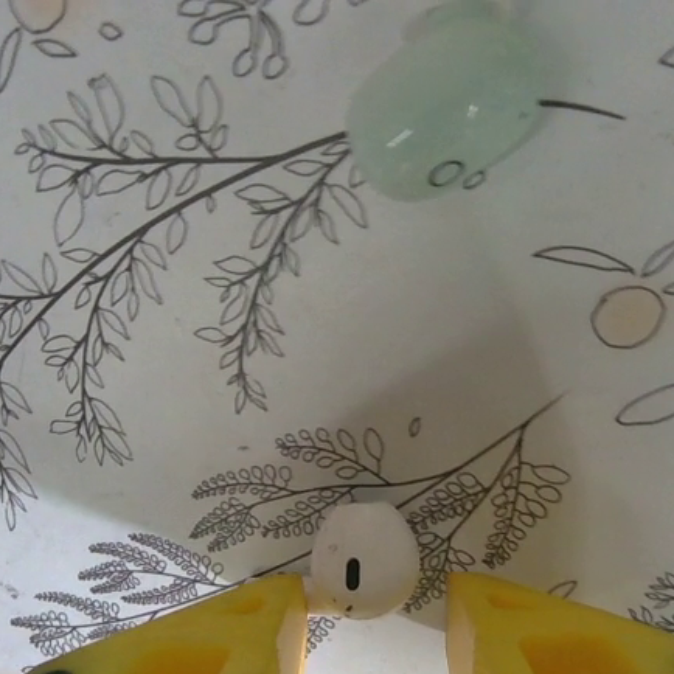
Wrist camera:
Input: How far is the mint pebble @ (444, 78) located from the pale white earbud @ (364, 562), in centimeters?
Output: 6 cm
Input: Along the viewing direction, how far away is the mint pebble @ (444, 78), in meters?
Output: 0.07 m
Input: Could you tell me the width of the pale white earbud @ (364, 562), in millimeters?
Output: 16 mm
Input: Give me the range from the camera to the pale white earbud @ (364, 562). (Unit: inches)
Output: 3 in
